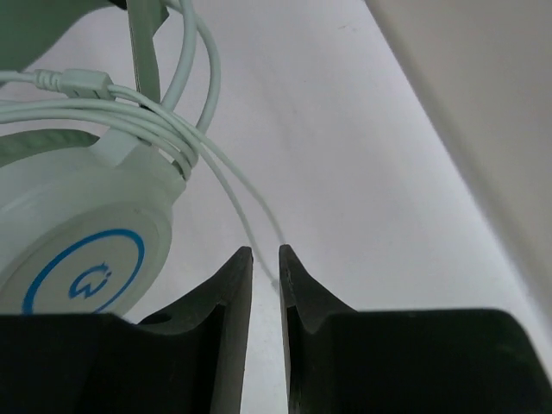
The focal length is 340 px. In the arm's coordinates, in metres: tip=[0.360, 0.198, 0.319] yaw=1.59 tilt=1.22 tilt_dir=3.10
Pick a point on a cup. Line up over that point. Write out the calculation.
Cup: at (78, 233)
Going straight down, the gripper lands at: (234, 303)
Gap right in the image ≈ -0.074 m
Gap up in the image ≈ 0.003 m
Image right, in the arm's axes = (cos(yaw), sin(yaw)) = (cos(1.59), sin(1.59)) = (-0.019, 1.000)
Image up, in the arm's axes = (-sin(yaw), cos(yaw)) = (-1.000, -0.019)
Move = gap right × image right + gap up × image up = -0.074 × (-0.019, 1.000) + 0.003 × (-1.000, -0.019) = (-0.002, -0.074) m
Goal = tip + move = (0.360, 0.198) + (-0.002, -0.074) = (0.358, 0.124) m
Length of the move = √((-0.002)² + (-0.074)²) = 0.074 m
Already lined up (within 0.02 m)? 0.074 ≥ 0.02, so no
